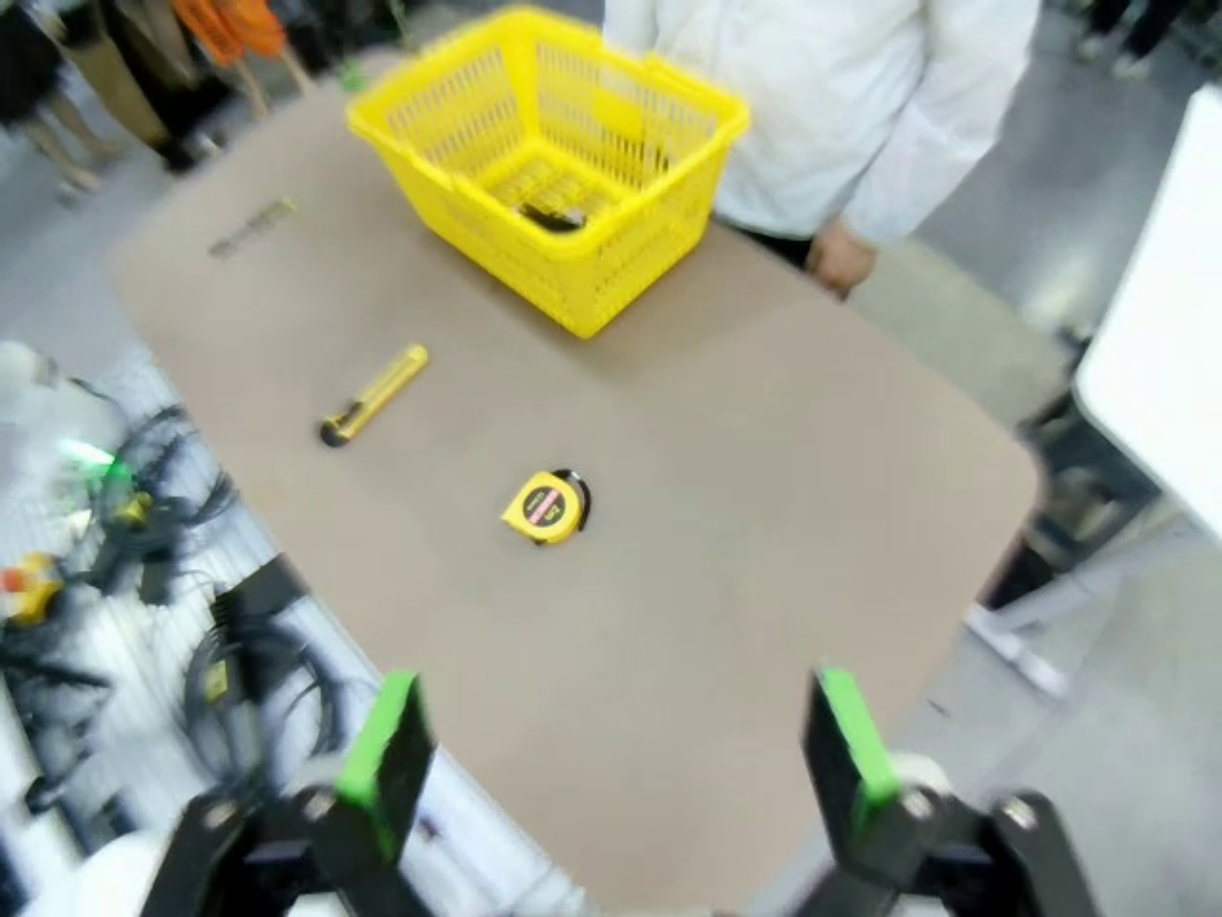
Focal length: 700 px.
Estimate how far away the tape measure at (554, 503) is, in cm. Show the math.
True span ≈ 7.2 cm
Edge pixels: (530, 538), (576, 474)
Span in pixels = √((576 - 530)² + (538 - 474)²) = 79 px
Distance from the camera = focal length × true span / span in pixels = 700 × 7.2 / 79 = 63.8 cm
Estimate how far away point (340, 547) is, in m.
0.636
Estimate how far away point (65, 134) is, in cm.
242.8
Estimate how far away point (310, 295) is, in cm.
76.6
